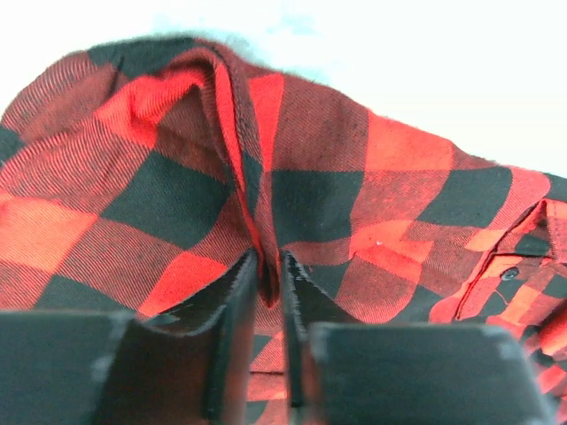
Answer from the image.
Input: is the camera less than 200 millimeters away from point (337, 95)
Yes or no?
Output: Yes
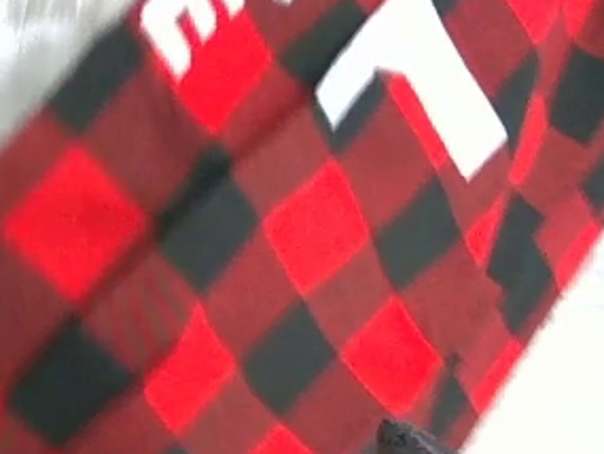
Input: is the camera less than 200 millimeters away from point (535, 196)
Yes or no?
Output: No
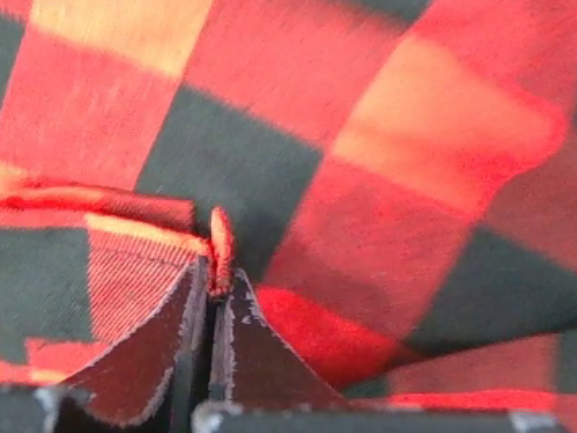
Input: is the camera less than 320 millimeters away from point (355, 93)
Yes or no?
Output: Yes
